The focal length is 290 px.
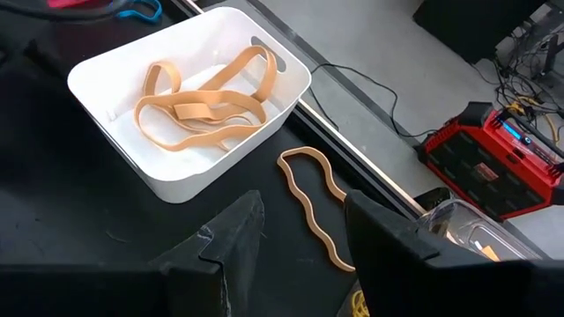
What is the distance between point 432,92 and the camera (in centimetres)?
189.2

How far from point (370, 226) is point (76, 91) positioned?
0.249 metres

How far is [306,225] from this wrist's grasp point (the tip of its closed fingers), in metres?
0.213

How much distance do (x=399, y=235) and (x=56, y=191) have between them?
0.306 metres

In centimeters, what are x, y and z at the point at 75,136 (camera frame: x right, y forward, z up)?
(-21.1, 29.2, 2.2)

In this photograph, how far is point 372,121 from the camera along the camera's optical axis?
1616 mm

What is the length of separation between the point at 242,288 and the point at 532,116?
105.80 inches

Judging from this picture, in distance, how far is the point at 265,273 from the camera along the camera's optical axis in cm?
27.9

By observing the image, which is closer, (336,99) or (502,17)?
(336,99)

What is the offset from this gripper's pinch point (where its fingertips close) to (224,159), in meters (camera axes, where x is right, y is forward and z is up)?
(-0.062, 0.156, 0.016)

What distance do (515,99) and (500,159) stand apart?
1250 mm

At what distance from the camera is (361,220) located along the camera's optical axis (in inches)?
3.44

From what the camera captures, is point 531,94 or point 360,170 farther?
point 531,94

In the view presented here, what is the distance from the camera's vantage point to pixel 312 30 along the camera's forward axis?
1.872 meters

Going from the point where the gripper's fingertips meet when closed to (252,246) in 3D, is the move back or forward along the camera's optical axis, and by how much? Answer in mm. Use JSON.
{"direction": "back", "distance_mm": 22}

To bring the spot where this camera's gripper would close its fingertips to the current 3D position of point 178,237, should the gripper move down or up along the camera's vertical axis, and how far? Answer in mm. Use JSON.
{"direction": "down", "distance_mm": 58}

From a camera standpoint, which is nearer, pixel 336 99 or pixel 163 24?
pixel 163 24

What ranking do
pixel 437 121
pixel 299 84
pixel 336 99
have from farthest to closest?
pixel 437 121, pixel 336 99, pixel 299 84

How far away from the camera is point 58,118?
296mm

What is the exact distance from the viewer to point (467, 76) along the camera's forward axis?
209.7cm

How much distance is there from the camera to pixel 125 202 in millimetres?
275

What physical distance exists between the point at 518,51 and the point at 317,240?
2.741 m

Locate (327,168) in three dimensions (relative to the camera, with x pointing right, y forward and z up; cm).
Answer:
(5.6, 34.2, -1.4)

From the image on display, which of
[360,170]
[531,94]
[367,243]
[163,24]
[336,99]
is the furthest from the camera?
[531,94]

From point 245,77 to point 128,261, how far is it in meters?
0.236

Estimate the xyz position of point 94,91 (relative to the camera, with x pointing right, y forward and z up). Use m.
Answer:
(-0.165, 0.253, 0.059)

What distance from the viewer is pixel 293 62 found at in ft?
1.034
